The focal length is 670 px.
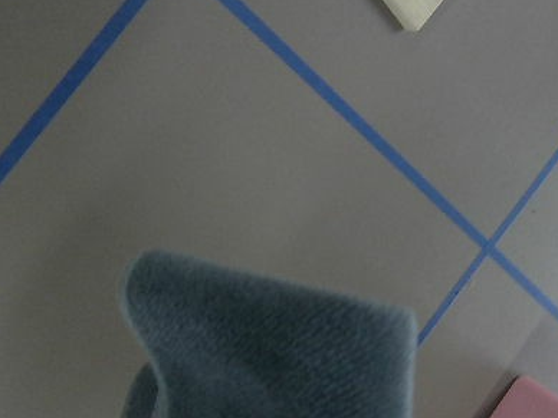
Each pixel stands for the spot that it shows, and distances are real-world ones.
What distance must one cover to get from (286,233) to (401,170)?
0.11 metres

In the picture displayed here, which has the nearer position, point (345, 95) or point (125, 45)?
point (125, 45)

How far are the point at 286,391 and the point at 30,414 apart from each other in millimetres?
356

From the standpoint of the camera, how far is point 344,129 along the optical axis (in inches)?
20.12

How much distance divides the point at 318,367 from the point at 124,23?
0.984 ft

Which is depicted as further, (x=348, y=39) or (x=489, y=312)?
(x=489, y=312)

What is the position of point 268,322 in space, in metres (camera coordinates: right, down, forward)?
(-0.003, 0.031, 0.186)

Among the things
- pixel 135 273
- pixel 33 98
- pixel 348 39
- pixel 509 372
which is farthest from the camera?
pixel 509 372

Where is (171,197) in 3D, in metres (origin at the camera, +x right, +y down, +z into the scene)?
(-0.073, -0.008, 0.470)

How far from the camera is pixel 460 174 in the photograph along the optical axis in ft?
1.90

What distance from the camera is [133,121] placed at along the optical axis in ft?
1.44

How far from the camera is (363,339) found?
176mm

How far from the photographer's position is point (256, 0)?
444mm

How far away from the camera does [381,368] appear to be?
0.17m

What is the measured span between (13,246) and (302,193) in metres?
0.20

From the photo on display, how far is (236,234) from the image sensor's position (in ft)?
1.65

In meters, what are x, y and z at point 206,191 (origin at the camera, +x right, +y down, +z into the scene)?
(-0.051, -0.012, 0.480)

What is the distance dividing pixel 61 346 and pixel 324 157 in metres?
0.23

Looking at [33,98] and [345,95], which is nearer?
[33,98]

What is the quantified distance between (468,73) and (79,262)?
33.4 centimetres

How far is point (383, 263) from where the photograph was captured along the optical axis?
0.58 meters

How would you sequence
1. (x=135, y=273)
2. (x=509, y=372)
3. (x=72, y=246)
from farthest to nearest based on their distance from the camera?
(x=509, y=372), (x=72, y=246), (x=135, y=273)

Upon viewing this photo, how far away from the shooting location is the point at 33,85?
407 millimetres
